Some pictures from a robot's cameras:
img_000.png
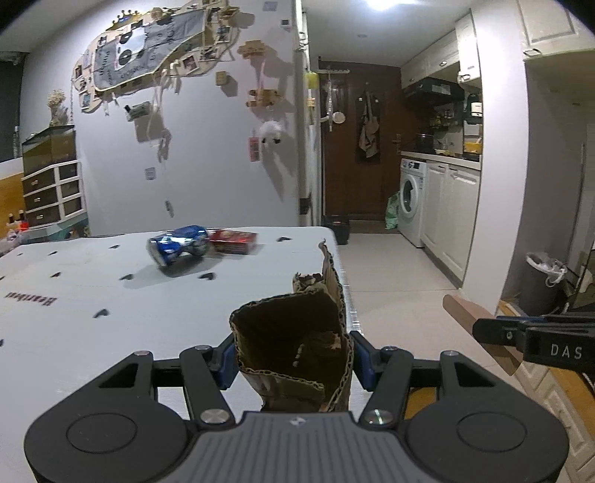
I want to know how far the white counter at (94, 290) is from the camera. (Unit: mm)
387 mm
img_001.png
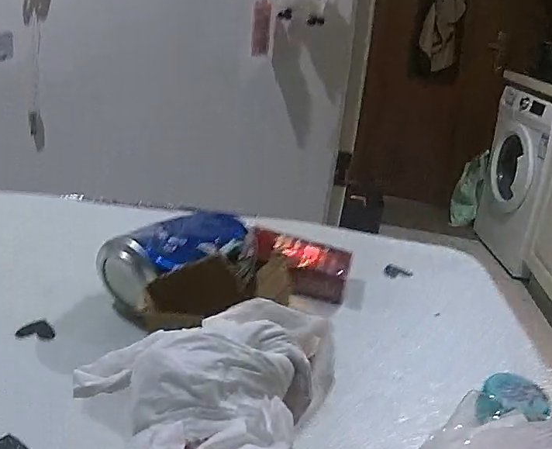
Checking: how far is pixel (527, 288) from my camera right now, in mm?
2483 mm
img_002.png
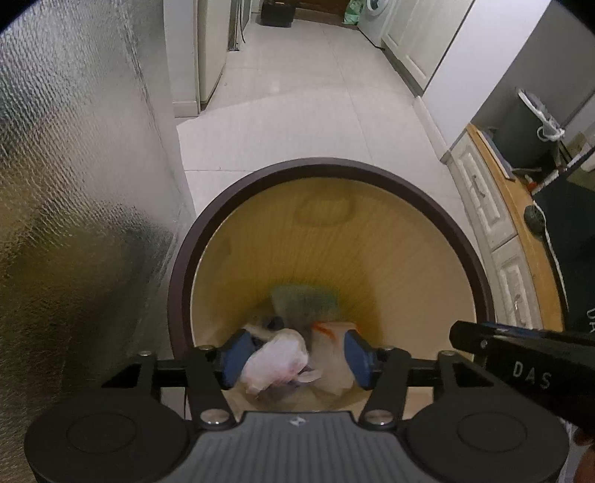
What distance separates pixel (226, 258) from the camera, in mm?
235 mm
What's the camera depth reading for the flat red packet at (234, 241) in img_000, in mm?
501 mm
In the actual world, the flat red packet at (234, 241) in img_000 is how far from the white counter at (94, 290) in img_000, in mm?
279 mm
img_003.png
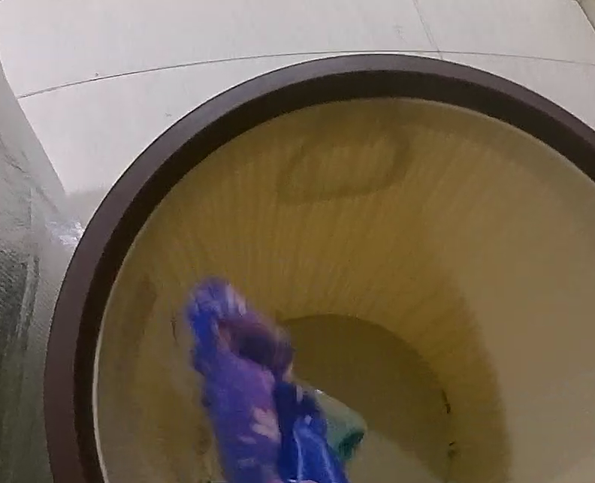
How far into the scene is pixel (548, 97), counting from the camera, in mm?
915 mm
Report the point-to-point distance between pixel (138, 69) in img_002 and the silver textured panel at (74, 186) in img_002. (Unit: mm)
130 mm
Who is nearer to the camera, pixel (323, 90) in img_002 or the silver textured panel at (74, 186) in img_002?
the silver textured panel at (74, 186) in img_002
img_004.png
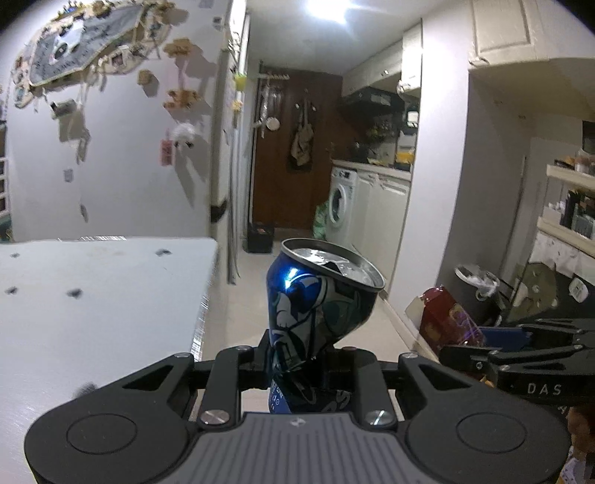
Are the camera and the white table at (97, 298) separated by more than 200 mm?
yes
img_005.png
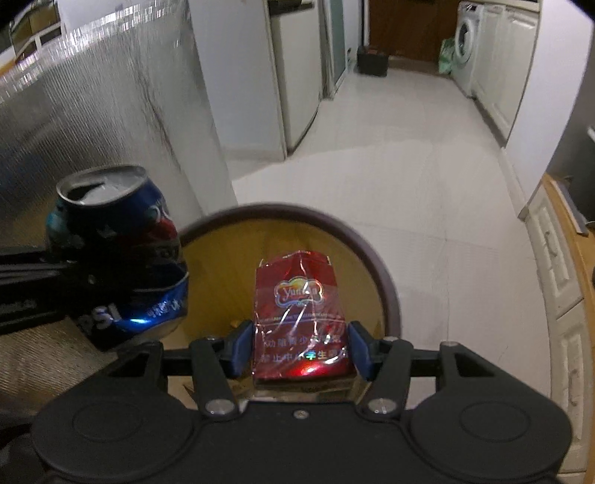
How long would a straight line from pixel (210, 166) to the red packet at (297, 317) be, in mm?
410 mm
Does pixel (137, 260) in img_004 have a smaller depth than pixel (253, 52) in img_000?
yes
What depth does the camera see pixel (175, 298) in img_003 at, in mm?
238 mm
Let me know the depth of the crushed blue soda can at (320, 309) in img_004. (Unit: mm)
101 mm
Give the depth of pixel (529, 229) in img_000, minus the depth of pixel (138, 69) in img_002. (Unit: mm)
819 mm
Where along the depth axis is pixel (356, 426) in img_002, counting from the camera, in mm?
56 mm
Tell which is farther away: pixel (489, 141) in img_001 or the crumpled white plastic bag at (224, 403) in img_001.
pixel (489, 141) in img_001
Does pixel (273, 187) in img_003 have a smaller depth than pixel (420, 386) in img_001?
yes
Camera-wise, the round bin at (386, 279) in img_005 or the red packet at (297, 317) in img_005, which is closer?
the red packet
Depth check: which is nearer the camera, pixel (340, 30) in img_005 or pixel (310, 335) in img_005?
pixel (310, 335) in img_005
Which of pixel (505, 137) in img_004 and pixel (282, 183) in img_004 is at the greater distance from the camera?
pixel (282, 183) in img_004
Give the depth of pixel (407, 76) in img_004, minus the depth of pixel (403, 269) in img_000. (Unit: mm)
-761 mm
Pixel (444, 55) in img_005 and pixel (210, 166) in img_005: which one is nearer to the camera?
pixel (210, 166) in img_005
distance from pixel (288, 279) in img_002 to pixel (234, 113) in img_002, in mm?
898 mm
